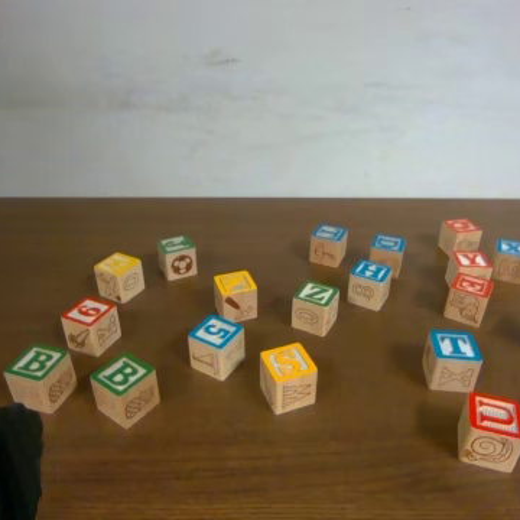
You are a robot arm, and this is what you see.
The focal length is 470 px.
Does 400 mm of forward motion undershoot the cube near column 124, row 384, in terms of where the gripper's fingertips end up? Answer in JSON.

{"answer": false}

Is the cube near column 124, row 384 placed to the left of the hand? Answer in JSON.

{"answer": true}

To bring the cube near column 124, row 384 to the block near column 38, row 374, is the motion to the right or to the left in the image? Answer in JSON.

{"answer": "left"}

